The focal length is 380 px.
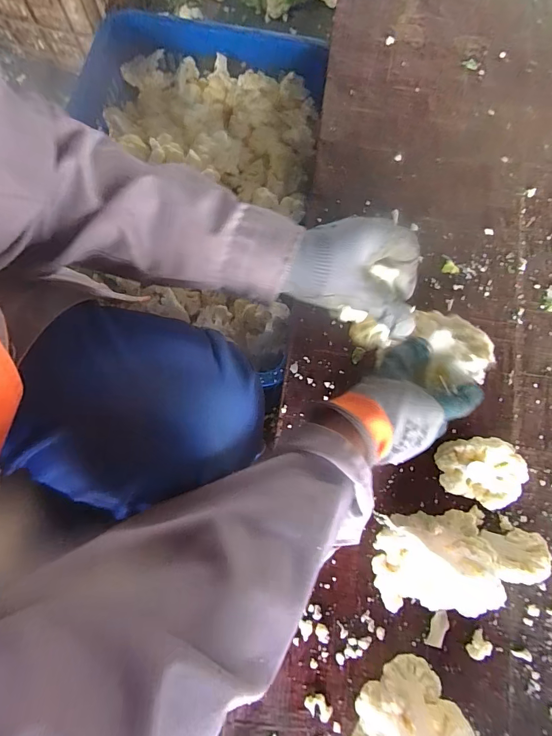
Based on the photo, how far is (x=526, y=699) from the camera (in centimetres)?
36.6

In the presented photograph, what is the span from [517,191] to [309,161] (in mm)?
298

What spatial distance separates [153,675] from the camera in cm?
16.3

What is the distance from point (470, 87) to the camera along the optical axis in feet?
1.740

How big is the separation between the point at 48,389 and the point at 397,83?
1.919ft

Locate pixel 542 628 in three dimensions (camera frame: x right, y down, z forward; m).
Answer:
(0.262, 0.257, 0.377)

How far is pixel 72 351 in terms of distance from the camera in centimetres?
27.2

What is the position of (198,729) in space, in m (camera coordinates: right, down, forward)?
(-0.034, 0.159, 0.168)

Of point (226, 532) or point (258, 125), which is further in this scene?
point (258, 125)

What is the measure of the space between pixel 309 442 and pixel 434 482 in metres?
0.203

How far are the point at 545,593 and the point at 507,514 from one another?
3.11 inches

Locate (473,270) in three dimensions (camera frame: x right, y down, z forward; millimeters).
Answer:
(240, -118, 465)

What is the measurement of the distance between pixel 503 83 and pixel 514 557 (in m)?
0.602

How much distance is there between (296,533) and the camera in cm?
23.9

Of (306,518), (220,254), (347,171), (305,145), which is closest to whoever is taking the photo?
(306,518)

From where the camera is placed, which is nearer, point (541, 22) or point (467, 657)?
point (467, 657)

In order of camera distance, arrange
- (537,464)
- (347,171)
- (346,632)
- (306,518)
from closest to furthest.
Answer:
(306,518), (346,632), (537,464), (347,171)

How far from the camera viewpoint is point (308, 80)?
1.966ft

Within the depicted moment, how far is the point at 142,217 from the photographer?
286 mm

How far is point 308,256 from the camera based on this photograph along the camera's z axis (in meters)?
0.305

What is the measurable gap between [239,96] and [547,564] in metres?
0.730

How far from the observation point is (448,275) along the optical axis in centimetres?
46.3

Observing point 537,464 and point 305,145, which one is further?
point 305,145
